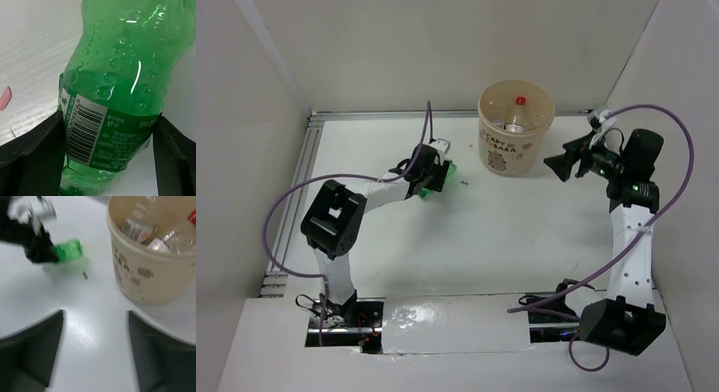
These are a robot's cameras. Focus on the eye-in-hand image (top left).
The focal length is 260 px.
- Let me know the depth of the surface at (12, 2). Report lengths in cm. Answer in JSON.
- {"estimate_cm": 20.2}
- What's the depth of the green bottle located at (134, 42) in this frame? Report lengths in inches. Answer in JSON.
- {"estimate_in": 4.5}
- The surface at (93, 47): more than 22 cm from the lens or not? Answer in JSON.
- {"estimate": false}
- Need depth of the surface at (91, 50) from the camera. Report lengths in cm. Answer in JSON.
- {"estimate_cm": 11.7}
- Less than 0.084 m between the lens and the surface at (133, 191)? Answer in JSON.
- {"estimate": false}
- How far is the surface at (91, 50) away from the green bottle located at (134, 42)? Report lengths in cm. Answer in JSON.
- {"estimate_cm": 1.9}
